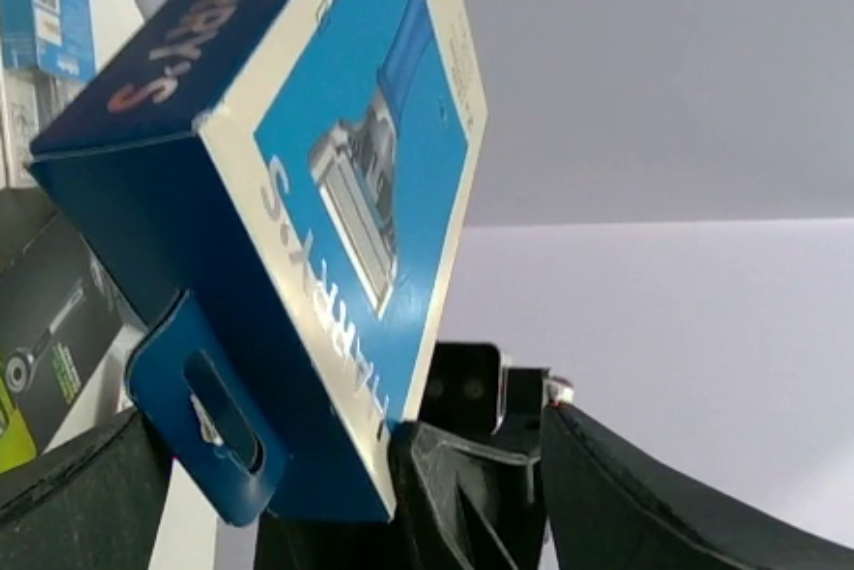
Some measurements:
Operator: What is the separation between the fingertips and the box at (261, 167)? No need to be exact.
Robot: 5 centimetres, roughly.
